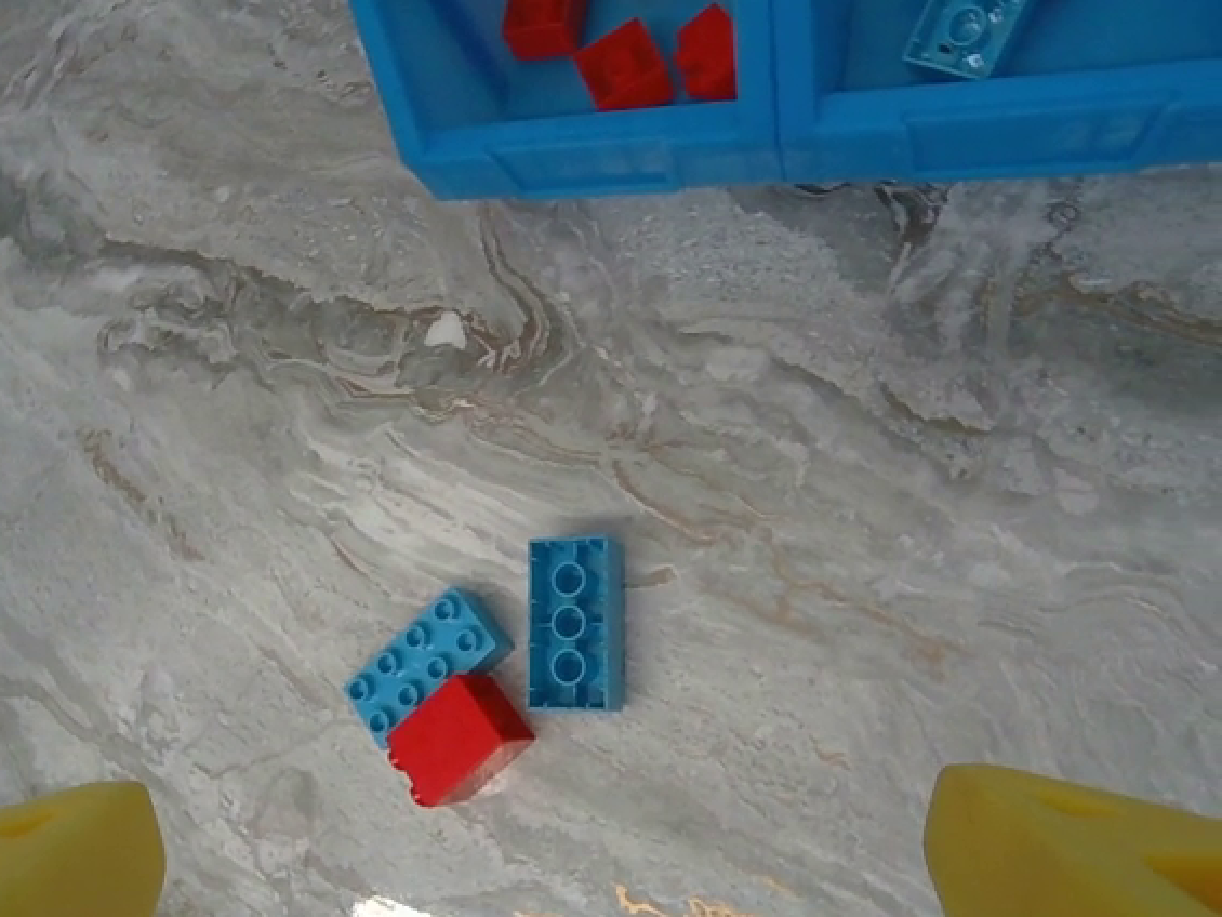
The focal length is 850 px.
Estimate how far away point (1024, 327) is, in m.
0.296
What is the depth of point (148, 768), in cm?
39.4
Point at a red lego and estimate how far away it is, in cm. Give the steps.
Location: (466, 732)
Edges: (410, 780), (506, 696)
Apparent size = sqrt((506 - 410)^2 + (780 - 696)^2) = 128 px
Physical size ≈ 4.6 cm
Distance = focal length * physical size / apparent size = 850 * 4.6 / 128 = 30.5 cm
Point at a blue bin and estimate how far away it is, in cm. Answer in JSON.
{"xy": [1108, 81], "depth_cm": 25.1}
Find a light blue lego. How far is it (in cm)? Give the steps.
Location: (576, 574)
Edges: (576, 539), (576, 708)
Apparent size = 708 - 539 = 169 px
Physical size ≈ 6.2 cm
Distance = focal length * physical size / apparent size = 850 * 6.2 / 169 = 31.2 cm
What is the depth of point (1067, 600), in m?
0.272
